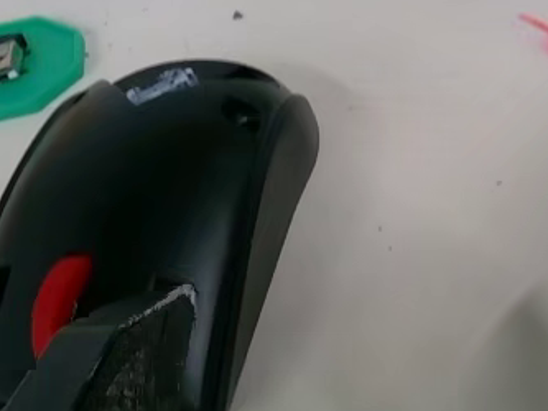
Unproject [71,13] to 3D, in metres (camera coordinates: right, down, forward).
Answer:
(-0.071, -0.067, 0.243)

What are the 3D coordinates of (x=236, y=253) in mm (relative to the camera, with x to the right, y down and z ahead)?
(-7, 10, 126)

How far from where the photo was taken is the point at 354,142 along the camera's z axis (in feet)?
0.559

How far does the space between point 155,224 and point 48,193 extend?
2.6 centimetres

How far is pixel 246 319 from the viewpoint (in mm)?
129

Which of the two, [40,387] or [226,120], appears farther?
[226,120]

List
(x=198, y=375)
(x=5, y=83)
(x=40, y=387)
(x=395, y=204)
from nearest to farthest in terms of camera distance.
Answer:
(x=40, y=387) < (x=198, y=375) < (x=395, y=204) < (x=5, y=83)

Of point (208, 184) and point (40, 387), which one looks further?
point (208, 184)

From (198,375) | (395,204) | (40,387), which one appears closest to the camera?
(40,387)

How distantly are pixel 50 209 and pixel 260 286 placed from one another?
4.4cm

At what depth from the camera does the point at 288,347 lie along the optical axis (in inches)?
5.30

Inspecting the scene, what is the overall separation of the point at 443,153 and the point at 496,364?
0.195ft

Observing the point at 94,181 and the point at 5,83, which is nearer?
the point at 94,181

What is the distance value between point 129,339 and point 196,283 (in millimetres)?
44

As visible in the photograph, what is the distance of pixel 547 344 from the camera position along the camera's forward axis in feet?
0.400

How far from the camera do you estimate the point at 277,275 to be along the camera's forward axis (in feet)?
0.485

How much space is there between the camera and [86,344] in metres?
0.074

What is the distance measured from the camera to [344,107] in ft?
0.591

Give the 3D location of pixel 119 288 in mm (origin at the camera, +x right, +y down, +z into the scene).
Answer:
(-28, 15, 121)

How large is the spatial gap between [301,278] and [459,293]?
0.115 ft

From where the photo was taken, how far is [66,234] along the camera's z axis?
12.9cm

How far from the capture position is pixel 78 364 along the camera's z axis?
7.0 centimetres

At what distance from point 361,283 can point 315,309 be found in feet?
0.038
